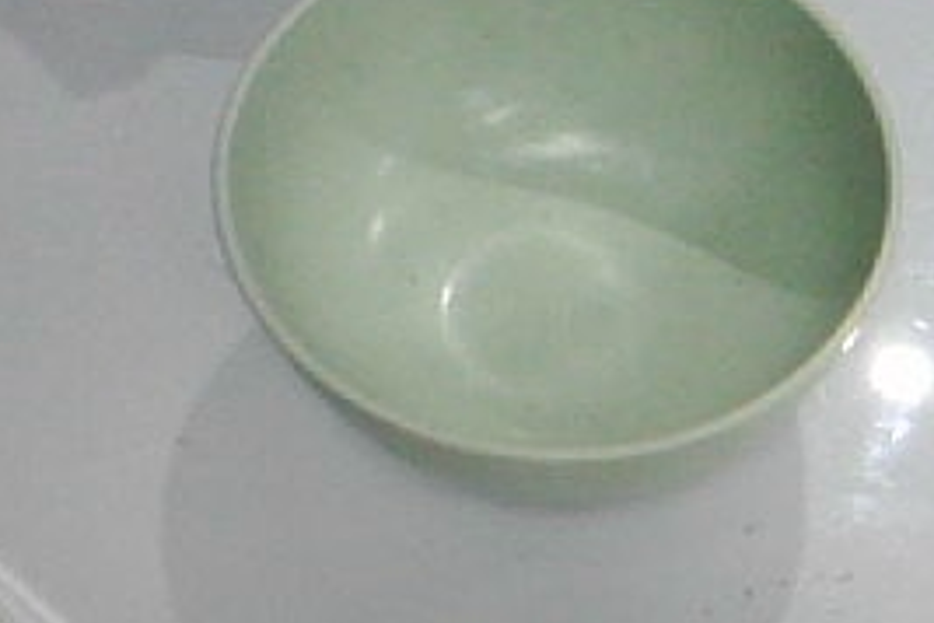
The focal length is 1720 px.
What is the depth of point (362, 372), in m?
0.356
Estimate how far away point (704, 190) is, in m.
0.388
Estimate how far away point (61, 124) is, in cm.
40.8
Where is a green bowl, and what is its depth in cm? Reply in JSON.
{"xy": [554, 173], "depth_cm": 38.9}
